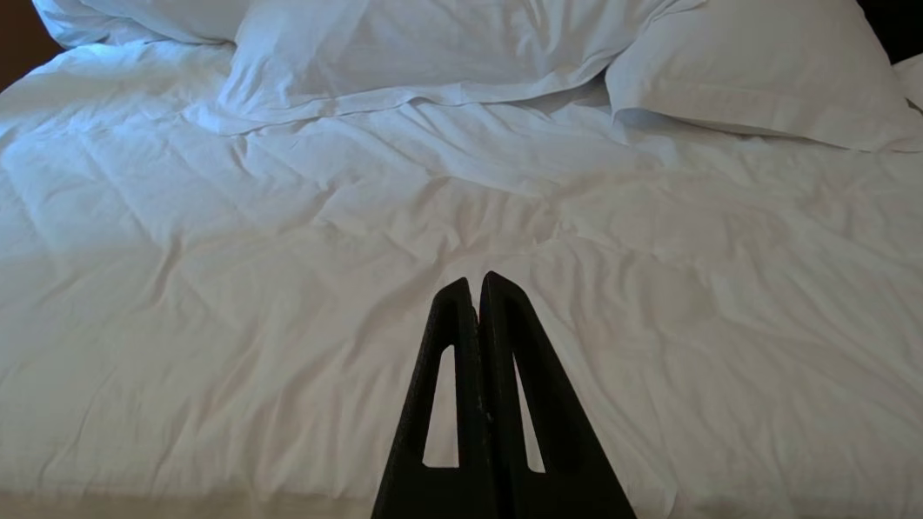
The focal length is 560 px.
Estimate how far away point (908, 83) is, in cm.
84.9
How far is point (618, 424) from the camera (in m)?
0.464
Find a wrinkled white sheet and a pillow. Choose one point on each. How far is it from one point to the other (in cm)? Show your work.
Wrinkled white sheet: pixel (152, 281), depth ≈ 60.4 cm
Pillow: pixel (744, 66), depth ≈ 76.5 cm
Gap across the image ≈ 79.9 cm
Depth gap = 76.5 - 60.4 = 16.1 cm
Distance = sqrt(gap across the image^2 + depth gap^2) = sqrt(79.9^2 + 16.1^2) = 81.5 cm
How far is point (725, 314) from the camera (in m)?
0.550
